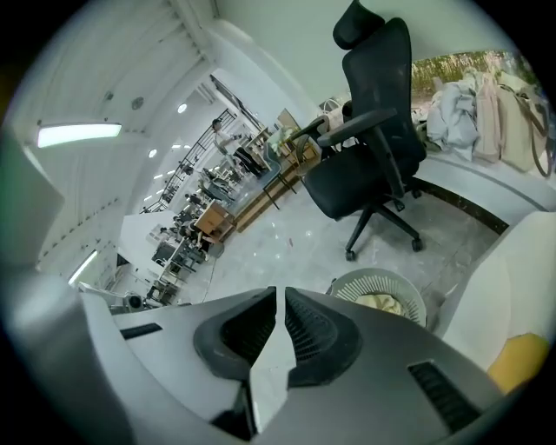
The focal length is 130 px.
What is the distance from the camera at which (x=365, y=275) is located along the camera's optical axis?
43.3cm

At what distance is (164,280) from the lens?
3.338 meters

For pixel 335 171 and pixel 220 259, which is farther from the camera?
pixel 220 259

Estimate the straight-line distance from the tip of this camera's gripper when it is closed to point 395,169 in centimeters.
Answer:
48.9

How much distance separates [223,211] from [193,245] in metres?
1.101

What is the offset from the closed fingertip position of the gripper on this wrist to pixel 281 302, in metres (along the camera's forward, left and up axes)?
(0.811, -0.015, -0.546)

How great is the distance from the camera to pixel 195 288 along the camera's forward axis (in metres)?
2.381

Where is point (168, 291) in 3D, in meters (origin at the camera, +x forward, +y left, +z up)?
(3.423, 3.871, -2.319)

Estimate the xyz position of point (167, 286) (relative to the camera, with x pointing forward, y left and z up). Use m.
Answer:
(3.382, 3.862, -2.101)

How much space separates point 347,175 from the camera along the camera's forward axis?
528 millimetres

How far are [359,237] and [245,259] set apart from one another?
1.426 meters

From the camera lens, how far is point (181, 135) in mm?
3066

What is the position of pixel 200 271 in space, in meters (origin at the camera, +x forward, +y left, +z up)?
(2.873, 2.011, -1.173)

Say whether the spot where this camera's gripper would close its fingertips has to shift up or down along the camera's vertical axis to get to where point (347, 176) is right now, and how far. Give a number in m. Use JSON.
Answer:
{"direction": "up", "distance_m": 0.268}

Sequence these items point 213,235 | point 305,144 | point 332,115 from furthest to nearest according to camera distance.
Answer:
point 213,235
point 305,144
point 332,115

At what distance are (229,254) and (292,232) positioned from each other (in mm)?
1402

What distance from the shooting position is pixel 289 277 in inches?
40.78

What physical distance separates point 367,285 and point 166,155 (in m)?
5.351

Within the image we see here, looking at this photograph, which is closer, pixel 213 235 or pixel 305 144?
pixel 305 144

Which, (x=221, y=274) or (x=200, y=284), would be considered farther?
(x=200, y=284)

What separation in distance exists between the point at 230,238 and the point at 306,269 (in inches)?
84.00

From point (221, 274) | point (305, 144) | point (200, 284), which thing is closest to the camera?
point (305, 144)

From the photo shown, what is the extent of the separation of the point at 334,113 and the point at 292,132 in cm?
64.7

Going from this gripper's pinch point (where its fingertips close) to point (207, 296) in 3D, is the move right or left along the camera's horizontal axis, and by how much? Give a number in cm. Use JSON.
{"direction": "left", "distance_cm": 118.8}

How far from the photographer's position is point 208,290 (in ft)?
6.262

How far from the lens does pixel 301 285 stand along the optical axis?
91.0 centimetres

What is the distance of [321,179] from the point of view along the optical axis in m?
0.658
